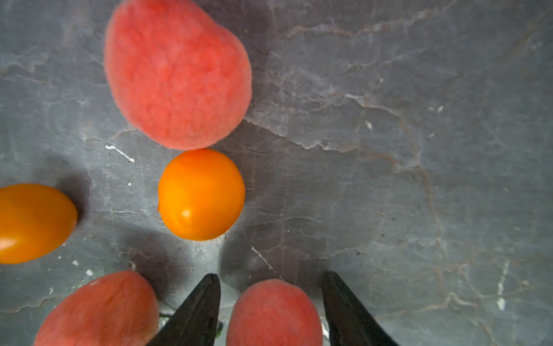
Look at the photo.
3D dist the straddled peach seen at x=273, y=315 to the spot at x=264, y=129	7.1 centimeters
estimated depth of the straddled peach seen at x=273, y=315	7.7 centimeters
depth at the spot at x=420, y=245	9.0 centimeters
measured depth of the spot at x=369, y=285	9.6 centimeters
